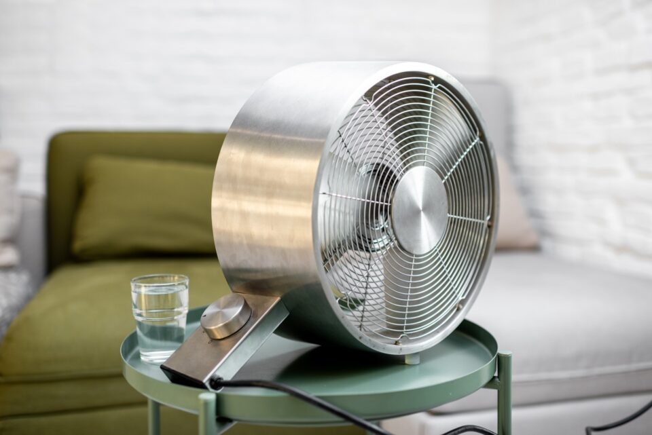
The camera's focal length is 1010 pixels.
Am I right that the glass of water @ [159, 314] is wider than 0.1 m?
Nope
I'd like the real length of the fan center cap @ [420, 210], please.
Looks like 0.11 m.
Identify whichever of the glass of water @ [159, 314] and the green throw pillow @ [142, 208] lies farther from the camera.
The green throw pillow is deeper.
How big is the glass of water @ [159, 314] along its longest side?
Maybe 0.12 m.
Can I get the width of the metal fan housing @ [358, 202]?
Around 0.36 m, I'd say.
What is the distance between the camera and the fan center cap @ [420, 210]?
About 1.25 m.
